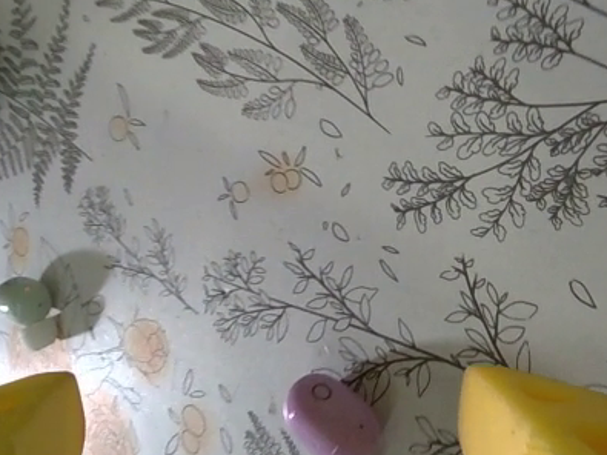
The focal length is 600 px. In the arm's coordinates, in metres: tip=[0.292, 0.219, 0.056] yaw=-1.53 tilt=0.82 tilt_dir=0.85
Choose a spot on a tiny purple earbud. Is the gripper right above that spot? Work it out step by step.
Tiny purple earbud: at (326, 415)
Going straight down, the gripper lands at: (394, 349)
Gap right in the image ≈ -0.010 m
Gap up in the image ≈ -0.013 m
Image right, in the arm's axes = (cos(yaw), sin(yaw)) = (cos(-1.53), sin(-1.53)) = (0.041, -0.999)
Image up, in the arm's axes = (-sin(yaw), cos(yaw)) = (0.999, 0.041)
Move = gap right × image right + gap up × image up = -0.010 × (0.041, -0.999) + (-0.013) × (0.999, 0.041) = (-0.013, 0.009) m
Goal = tip + move = (0.292, 0.219) + (-0.013, 0.009) = (0.279, 0.228) m
Length of the move = √((-0.013)² + 0.009²) = 0.016 m
Lined up (within 0.02 m)? 0.016 < 0.02, so yes
